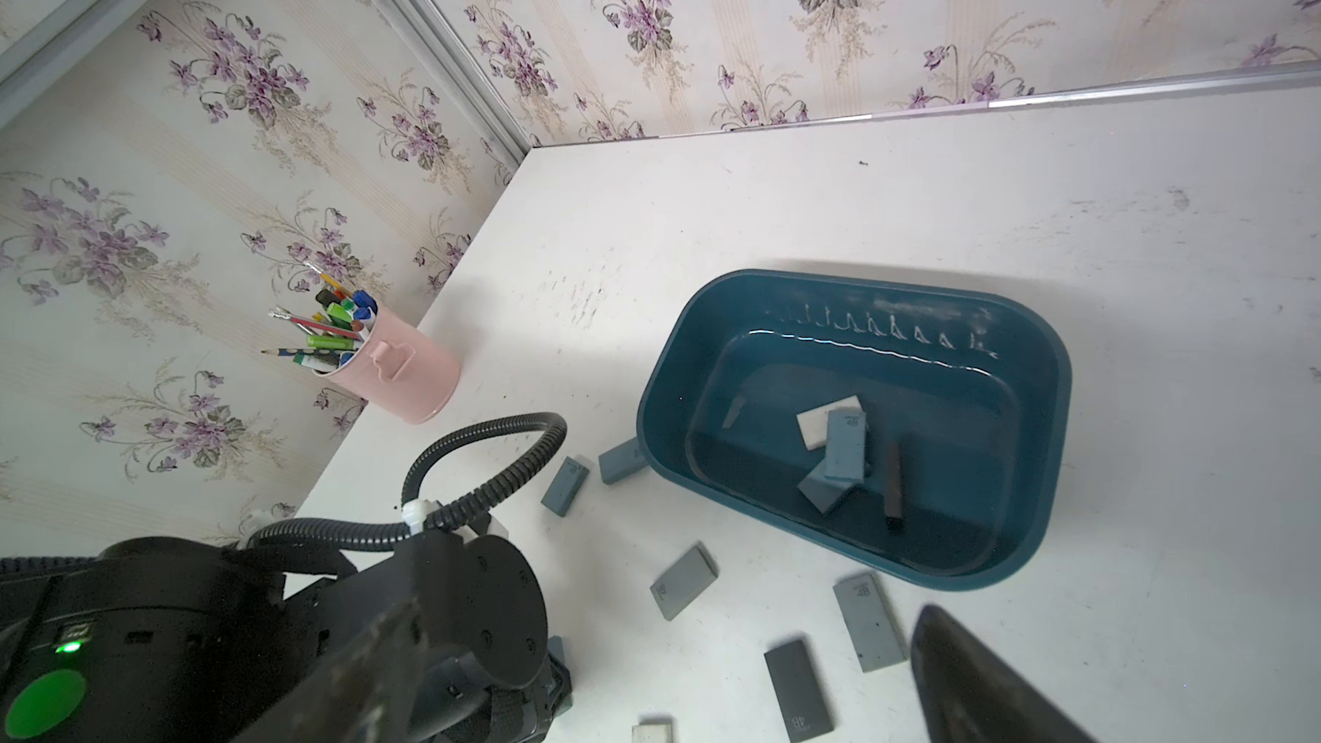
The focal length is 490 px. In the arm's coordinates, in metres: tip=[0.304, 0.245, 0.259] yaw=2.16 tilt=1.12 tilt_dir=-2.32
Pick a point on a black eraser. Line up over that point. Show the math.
Black eraser: pixel (791, 667)
Spot straight below the gripper: (848, 691)
Error right in the picture ≈ -0.030 m
Error up in the picture ≈ 0.011 m
Picture right, in the arm's axes = (cos(yaw), sin(yaw)) = (cos(2.16), sin(2.16)) = (-0.556, 0.831)
Picture up, in the arm's axes = (-sin(yaw), cos(yaw)) = (-0.831, -0.556)
Move = error right × picture right + error up × picture up = -0.030 × (-0.556, 0.831) + 0.011 × (-0.831, -0.556) = (0.008, -0.031) m
Target = tip + move = (0.304, 0.245) + (0.008, -0.031) = (0.312, 0.214) m
Distance to move = √(0.008² + (-0.031)²) = 0.032 m
Lined up before the move (within 0.02 m)? 0.032 ≥ 0.02, so no
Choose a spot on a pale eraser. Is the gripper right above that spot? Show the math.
Pale eraser: pixel (815, 418)
Spot straight below the gripper: (848, 691)
Error right in the picture ≈ 0.011 m, ignoring height (the point only appears left of the landing spot because of the viewpoint)
Error up in the picture ≈ 0.157 m
Picture right, in the arm's axes = (cos(yaw), sin(yaw)) = (cos(2.16), sin(2.16)) = (-0.556, 0.831)
Picture up, in the arm's axes = (-sin(yaw), cos(yaw)) = (-0.831, -0.556)
Move = error right × picture right + error up × picture up = 0.011 × (-0.556, 0.831) + 0.157 × (-0.831, -0.556) = (-0.137, -0.078) m
Target = tip + move = (0.304, 0.245) + (-0.137, -0.078) = (0.167, 0.167) m
Distance to move = √((-0.137)² + (-0.078)²) = 0.158 m
Lined up (within 0.02 m)? 0.158 ≥ 0.02, so no
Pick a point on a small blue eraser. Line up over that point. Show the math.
Small blue eraser: pixel (572, 473)
Spot straight below the gripper: (848, 691)
Error right in the picture ≈ -0.200 m
Error up in the picture ≈ 0.154 m
Picture right, in the arm's axes = (cos(yaw), sin(yaw)) = (cos(2.16), sin(2.16)) = (-0.556, 0.831)
Picture up, in the arm's axes = (-sin(yaw), cos(yaw)) = (-0.831, -0.556)
Move = error right × picture right + error up × picture up = -0.200 × (-0.556, 0.831) + 0.154 × (-0.831, -0.556) = (-0.017, -0.252) m
Target = tip + move = (0.304, 0.245) + (-0.017, -0.252) = (0.287, -0.007) m
Distance to move = √((-0.017)² + (-0.252)²) = 0.253 m
Lined up before the move (within 0.02 m)? 0.253 ≥ 0.02, so no
